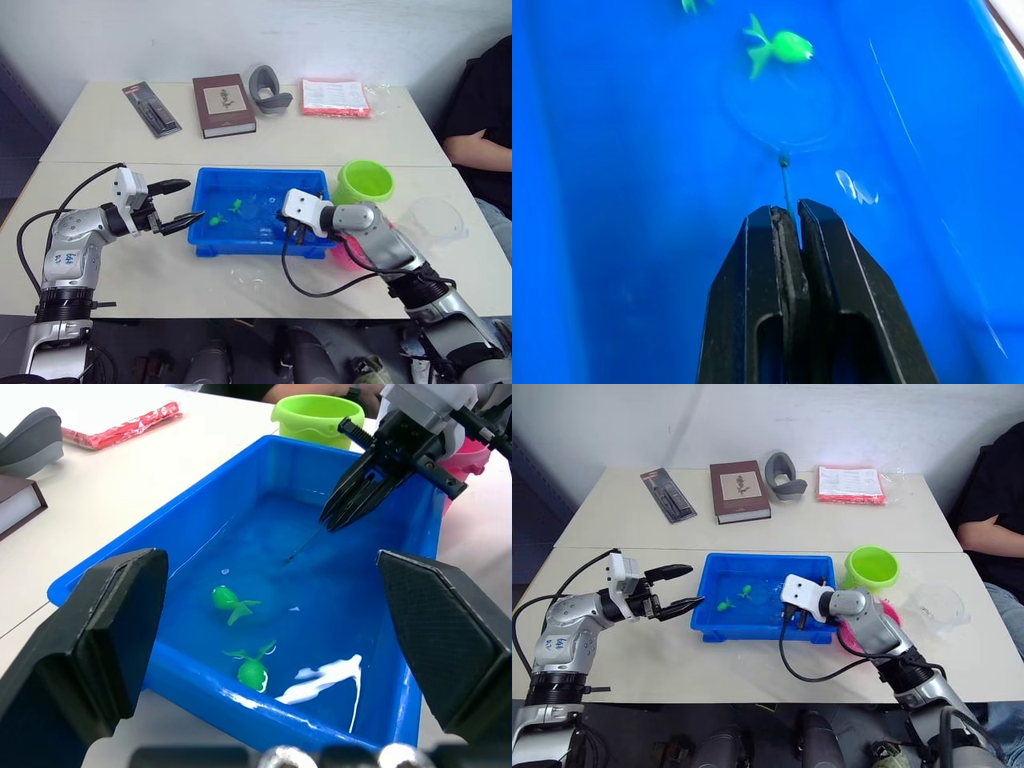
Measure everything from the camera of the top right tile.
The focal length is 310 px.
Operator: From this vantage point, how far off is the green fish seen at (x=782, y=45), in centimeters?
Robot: approx. 15.6 centimeters
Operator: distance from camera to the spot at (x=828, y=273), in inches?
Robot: approx. 2.5 inches
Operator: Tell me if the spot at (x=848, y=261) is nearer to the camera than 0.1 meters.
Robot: yes
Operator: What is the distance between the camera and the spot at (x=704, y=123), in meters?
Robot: approx. 0.143 meters
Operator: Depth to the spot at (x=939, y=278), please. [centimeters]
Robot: approx. 15.0 centimeters
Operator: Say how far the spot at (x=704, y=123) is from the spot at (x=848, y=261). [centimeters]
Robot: approx. 10.2 centimeters
